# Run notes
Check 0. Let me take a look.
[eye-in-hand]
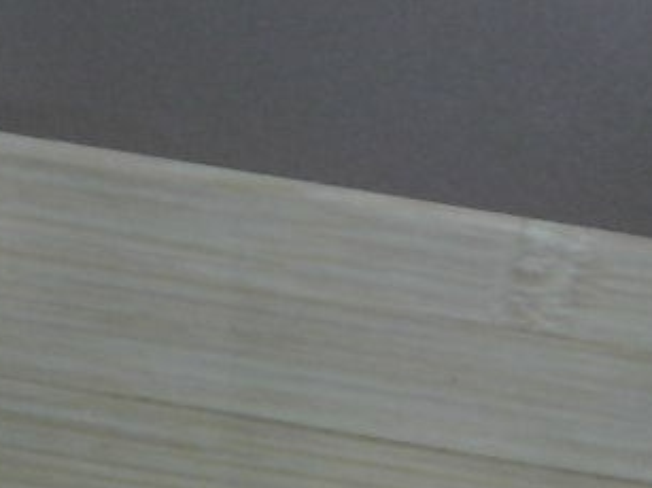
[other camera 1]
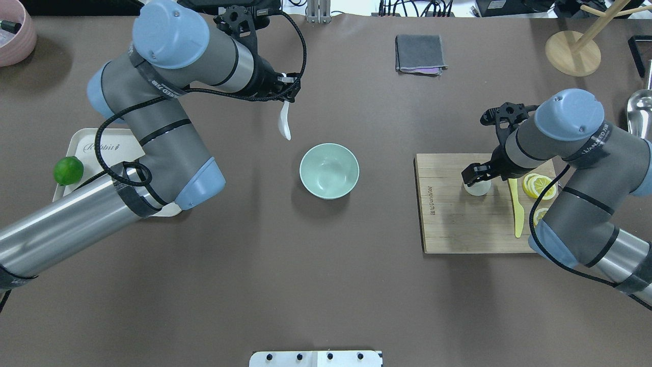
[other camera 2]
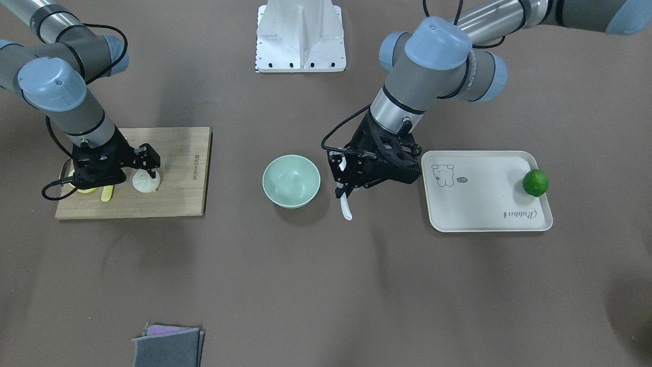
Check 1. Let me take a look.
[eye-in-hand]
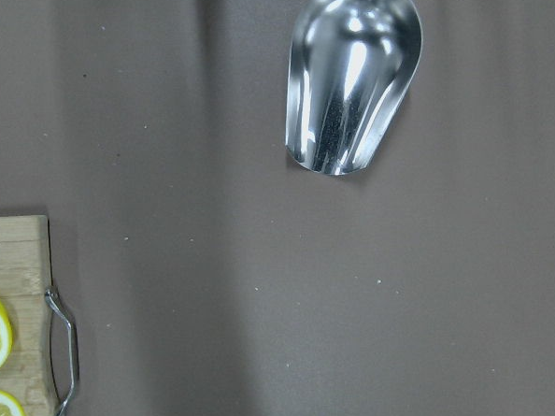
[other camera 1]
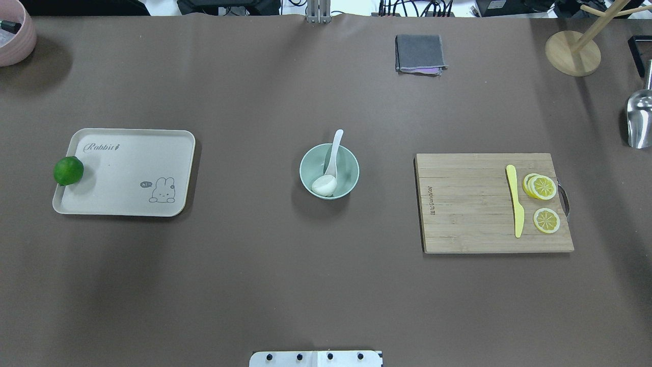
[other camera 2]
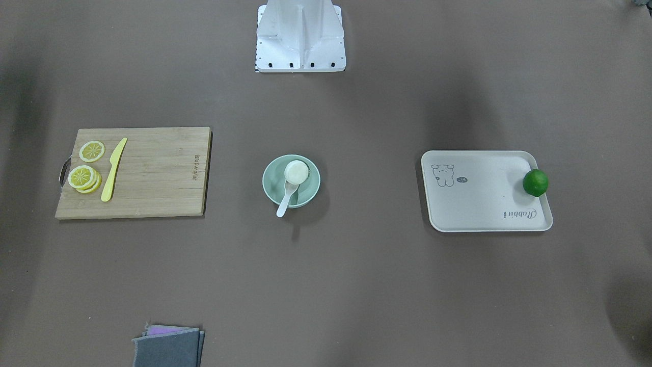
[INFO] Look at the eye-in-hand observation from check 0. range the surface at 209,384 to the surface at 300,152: 47 mm
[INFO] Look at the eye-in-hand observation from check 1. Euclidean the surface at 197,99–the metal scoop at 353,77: 130 mm
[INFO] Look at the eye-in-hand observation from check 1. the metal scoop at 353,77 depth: 336 mm
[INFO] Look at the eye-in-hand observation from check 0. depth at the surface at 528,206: 185 mm
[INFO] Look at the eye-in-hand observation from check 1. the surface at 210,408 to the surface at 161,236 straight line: 152 mm
